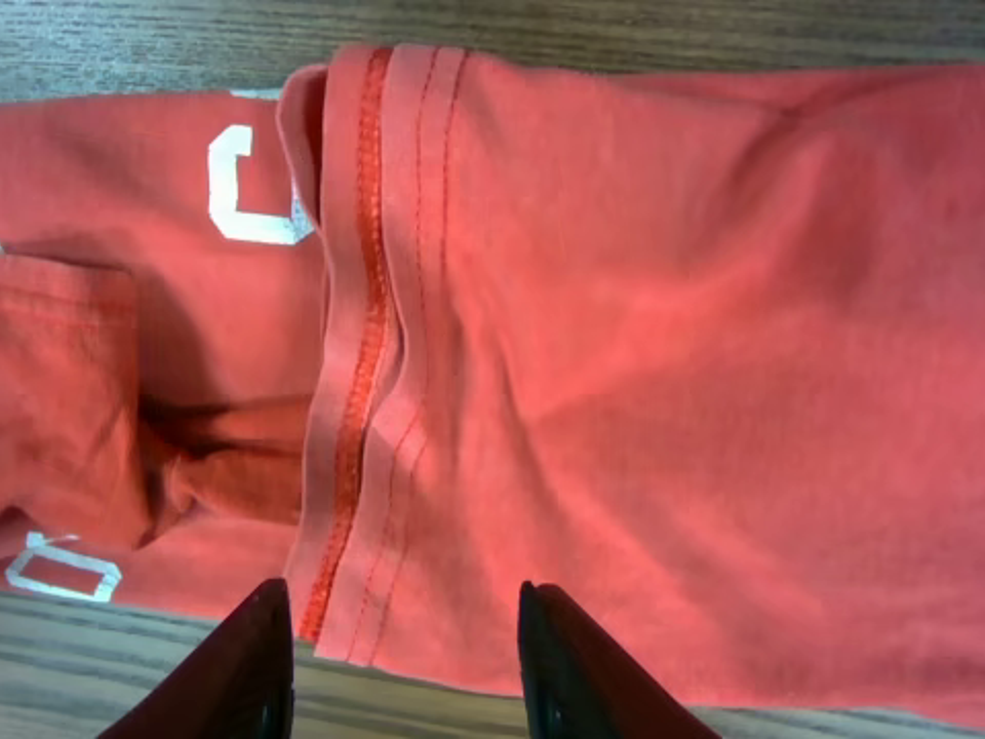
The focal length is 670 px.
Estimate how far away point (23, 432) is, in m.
0.181
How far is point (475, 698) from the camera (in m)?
0.220
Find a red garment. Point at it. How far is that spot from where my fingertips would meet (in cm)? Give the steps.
Where the fingertips would meet: pixel (419, 612), depth ≈ 9.5 cm
Red garment: pixel (688, 341), depth ≈ 15.7 cm
Forward = object depth - fingertip depth = 15.7 - 9.5 = 6.2 cm
Right of the fingertips ≈ 6.3 cm
Down from the fingertips ≈ -4.1 cm
Distance = √(forward² + right² + down²) = √(6.2² + 6.3² + (-4.1)²) = 9.7 cm
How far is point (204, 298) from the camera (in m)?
0.181
